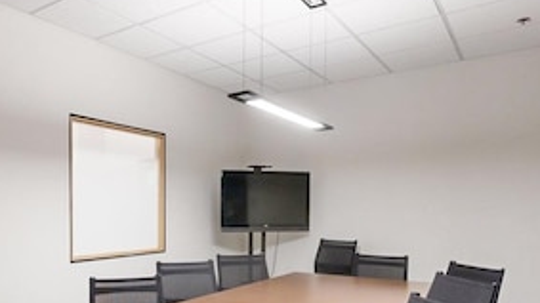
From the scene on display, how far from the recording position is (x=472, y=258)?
190 inches

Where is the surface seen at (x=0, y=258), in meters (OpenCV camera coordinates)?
(-1.96, 0.76, 2.82)

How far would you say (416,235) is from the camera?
509cm

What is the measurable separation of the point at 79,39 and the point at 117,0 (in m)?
0.74

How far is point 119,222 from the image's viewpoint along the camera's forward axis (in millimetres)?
4082

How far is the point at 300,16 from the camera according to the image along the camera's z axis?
3.76 metres

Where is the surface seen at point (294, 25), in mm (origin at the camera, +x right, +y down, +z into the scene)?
(130, -980, 3941)

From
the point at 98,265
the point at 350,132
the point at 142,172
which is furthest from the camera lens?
the point at 350,132

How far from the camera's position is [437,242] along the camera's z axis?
16.4 ft

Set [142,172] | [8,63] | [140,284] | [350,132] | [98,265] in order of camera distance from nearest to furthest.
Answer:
[140,284] → [8,63] → [98,265] → [142,172] → [350,132]

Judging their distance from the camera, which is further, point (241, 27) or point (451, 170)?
point (451, 170)

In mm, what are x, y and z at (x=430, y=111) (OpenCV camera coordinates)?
(1561, -352, 5229)

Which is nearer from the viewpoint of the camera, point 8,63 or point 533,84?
point 8,63

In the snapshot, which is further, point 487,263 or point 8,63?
point 487,263

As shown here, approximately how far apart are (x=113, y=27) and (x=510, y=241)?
413 centimetres

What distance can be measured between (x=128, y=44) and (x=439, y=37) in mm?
2694

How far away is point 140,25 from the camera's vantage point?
3649mm

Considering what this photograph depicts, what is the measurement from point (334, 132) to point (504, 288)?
233 cm

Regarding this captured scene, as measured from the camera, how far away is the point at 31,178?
3.16m

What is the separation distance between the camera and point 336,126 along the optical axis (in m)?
5.62

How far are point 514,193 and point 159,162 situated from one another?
3435 millimetres

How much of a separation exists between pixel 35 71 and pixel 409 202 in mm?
3938

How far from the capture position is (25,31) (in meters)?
3.23
